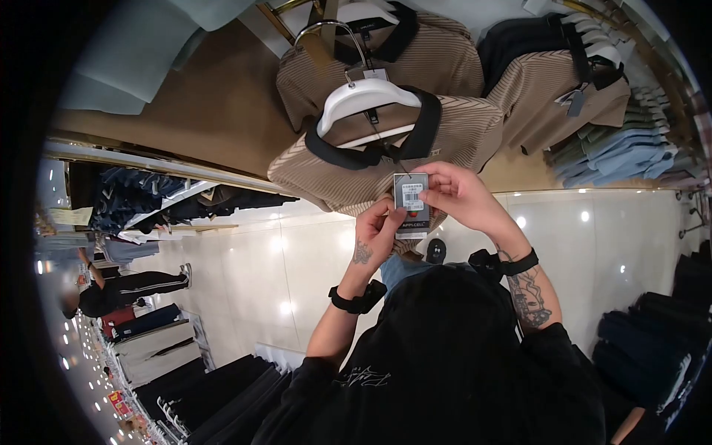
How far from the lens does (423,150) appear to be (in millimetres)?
327

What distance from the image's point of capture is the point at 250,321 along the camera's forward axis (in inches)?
69.03

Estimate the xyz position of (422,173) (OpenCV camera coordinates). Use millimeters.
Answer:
(59, -84, 323)

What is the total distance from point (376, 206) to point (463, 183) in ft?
0.428

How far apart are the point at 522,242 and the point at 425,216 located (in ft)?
0.489

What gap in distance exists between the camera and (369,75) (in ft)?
1.392

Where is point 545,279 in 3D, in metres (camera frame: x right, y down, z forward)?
(0.258, 0.077, 0.285)

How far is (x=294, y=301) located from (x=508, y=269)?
1683mm

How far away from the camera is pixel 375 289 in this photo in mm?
413

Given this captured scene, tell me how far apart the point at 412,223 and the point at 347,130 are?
7.09 inches

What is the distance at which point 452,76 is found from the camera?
0.439 m

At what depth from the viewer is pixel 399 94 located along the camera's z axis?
9.54 inches

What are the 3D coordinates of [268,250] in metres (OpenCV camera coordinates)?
(-0.913, 0.163, 1.676)

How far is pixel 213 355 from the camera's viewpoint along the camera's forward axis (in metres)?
1.865

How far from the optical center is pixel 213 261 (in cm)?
177.0

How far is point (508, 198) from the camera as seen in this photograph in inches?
53.06

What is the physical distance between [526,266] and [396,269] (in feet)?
1.505

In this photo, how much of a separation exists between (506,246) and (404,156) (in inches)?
8.00
